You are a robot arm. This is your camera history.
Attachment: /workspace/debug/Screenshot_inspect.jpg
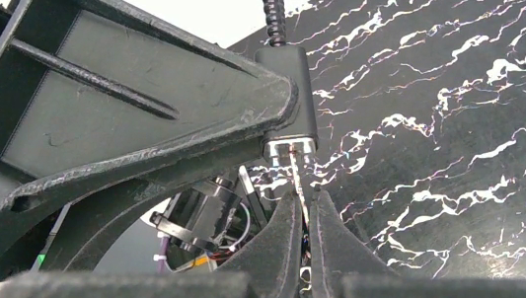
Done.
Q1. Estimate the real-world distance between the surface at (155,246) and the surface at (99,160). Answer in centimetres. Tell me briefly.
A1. Looks like 49.8 cm.

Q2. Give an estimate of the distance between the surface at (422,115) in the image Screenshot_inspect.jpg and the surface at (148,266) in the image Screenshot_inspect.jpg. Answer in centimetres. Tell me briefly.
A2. I get 41.4 cm.

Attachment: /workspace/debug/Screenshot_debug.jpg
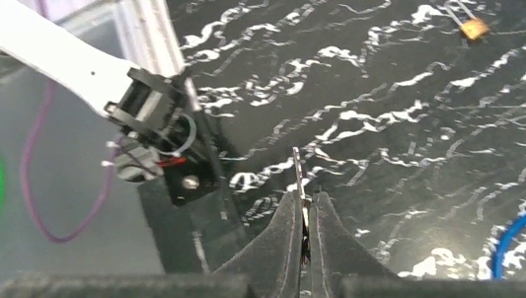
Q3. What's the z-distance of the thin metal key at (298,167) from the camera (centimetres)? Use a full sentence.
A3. The camera is 55.9 cm from the thin metal key at (298,167).

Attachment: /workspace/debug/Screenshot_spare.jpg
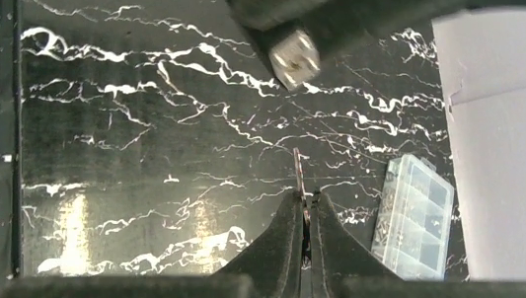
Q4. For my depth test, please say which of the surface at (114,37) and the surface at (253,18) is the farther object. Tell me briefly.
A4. That would be the surface at (114,37).

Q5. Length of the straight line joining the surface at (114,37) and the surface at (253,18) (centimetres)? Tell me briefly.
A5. That's roughly 34.7 cm.

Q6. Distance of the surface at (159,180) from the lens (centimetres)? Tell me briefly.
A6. That's 45.1 cm.

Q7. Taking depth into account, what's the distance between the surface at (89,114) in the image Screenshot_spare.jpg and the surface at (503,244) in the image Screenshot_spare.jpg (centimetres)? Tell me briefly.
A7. About 70.6 cm apart.

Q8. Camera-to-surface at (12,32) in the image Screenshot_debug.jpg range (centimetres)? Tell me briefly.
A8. Maybe 45.6 cm.

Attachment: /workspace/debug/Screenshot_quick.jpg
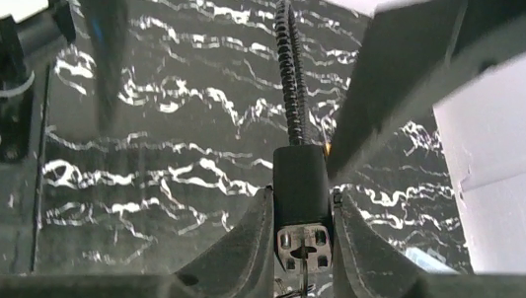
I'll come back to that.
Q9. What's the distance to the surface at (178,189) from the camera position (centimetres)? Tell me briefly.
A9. I'd estimate 53.9 cm.

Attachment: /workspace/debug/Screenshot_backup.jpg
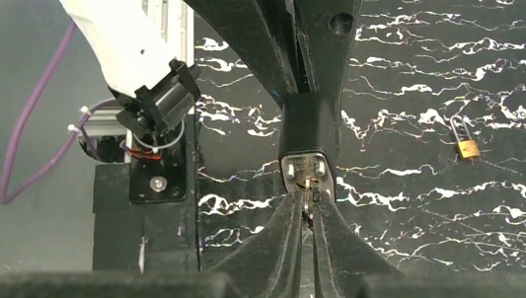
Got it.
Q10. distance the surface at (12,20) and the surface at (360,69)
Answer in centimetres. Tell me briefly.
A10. Close to 52.1 cm.

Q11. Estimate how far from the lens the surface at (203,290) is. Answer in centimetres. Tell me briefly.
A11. Depth: 3.8 cm.

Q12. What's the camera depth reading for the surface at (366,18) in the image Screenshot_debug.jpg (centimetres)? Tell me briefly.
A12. I'd estimate 62.2 cm.

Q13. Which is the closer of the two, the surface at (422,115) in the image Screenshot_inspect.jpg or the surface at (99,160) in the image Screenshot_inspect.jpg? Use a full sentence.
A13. The surface at (99,160) in the image Screenshot_inspect.jpg is the nearer one.

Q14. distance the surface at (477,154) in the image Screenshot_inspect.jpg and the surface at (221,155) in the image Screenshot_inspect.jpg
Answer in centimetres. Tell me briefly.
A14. Best guess: 43.7 cm.

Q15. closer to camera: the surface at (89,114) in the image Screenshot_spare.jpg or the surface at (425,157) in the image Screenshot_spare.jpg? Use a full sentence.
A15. Pretty sure it's the surface at (89,114) in the image Screenshot_spare.jpg.

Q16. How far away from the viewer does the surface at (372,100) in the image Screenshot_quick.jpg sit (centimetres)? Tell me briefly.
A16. I'd say 16.2 cm.

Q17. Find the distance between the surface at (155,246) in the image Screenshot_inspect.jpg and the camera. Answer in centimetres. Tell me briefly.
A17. I'd estimate 60.3 cm.

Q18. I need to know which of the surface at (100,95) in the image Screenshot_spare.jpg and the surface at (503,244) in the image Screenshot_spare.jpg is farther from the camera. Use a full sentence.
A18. That would be the surface at (503,244) in the image Screenshot_spare.jpg.

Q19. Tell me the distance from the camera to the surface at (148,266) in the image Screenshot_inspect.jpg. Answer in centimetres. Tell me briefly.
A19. About 59.5 cm.

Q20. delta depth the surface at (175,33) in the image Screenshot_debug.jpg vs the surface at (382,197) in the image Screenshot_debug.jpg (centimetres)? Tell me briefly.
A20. It's 18.3 cm deeper.

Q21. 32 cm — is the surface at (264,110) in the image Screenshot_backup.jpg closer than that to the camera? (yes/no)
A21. no

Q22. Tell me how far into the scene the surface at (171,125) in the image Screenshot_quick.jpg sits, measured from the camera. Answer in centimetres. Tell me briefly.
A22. I'd say 56.7 cm.

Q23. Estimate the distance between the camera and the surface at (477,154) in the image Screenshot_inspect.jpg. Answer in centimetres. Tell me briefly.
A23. 48.8 cm, roughly.

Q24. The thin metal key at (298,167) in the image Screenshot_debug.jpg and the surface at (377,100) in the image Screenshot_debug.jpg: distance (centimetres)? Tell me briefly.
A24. Around 14.3 cm.

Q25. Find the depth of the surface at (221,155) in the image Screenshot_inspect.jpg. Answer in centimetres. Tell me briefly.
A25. 14.6 cm.

